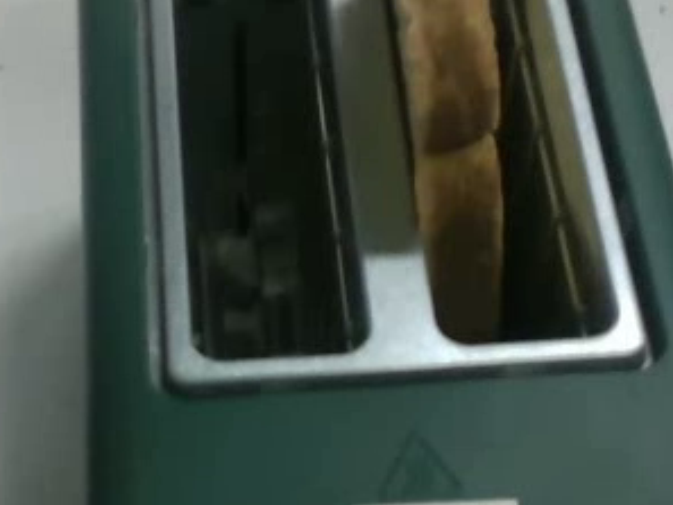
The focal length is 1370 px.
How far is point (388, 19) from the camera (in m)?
0.314
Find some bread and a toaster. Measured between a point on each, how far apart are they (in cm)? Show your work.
Bread: at (452, 93), depth ≈ 26.8 cm
Toaster: at (406, 483), depth ≈ 25.6 cm
Difference across the image ≈ 7.6 cm
Depth difference = 26.8 - 25.6 = 1.2 cm
Distance = √(difference across the image² + depth difference²) = √(7.6² + 1.2²) = 7.7 cm
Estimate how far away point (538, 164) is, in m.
0.306
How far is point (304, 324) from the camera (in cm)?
36.7
